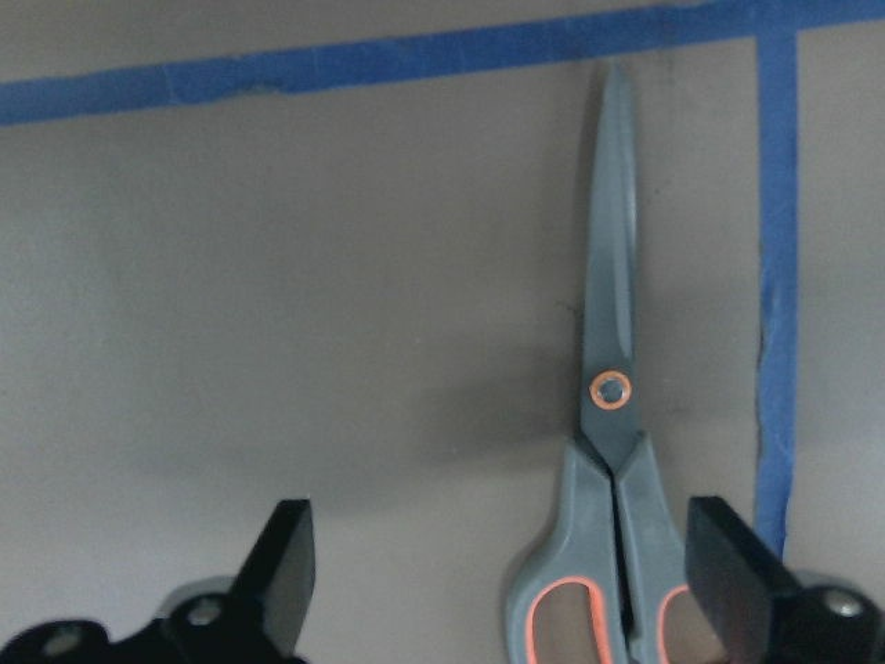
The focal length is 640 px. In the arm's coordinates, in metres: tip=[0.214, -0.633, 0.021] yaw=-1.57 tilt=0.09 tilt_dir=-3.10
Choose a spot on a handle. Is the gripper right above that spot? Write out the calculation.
Handle: at (578, 554)
Where the gripper would land: (490, 526)
Gap right in the image ≈ 0.024 m
Gap up in the image ≈ -0.006 m
Image right, in the arm's axes = (cos(yaw), sin(yaw)) = (cos(-1.57), sin(-1.57)) = (0.001, -1.000)
Image up, in the arm's axes = (-sin(yaw), cos(yaw)) = (1.000, 0.001)
Move = gap right * image right + gap up * image up = 0.024 * (0.001, -1.000) + (-0.006) * (1.000, 0.001) = (-0.006, -0.024) m
Goal = tip + move = (0.214, -0.633) + (-0.006, -0.024) = (0.208, -0.657) m
Distance to move = sqrt((-0.006)^2 + (-0.024)^2) = 0.025 m
Lined up (within 0.02 m)? 0.025 >= 0.02, so no
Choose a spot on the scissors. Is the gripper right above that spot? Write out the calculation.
Scissors: at (613, 542)
Where the gripper would land: (490, 526)
Gap right in the image ≈ 0.034 m
Gap up in the image ≈ -0.004 m
Image right, in the arm's axes = (cos(yaw), sin(yaw)) = (cos(-1.57), sin(-1.57)) = (0.001, -1.000)
Image up, in the arm's axes = (-sin(yaw), cos(yaw)) = (1.000, 0.001)
Move = gap right * image right + gap up * image up = 0.034 * (0.001, -1.000) + (-0.004) * (1.000, 0.001) = (-0.004, -0.034) m
Goal = tip + move = (0.214, -0.633) + (-0.004, -0.034) = (0.210, -0.667) m
Distance to move = sqrt((-0.004)^2 + (-0.034)^2) = 0.034 m
Lined up (within 0.02 m)? 0.034 >= 0.02, so no
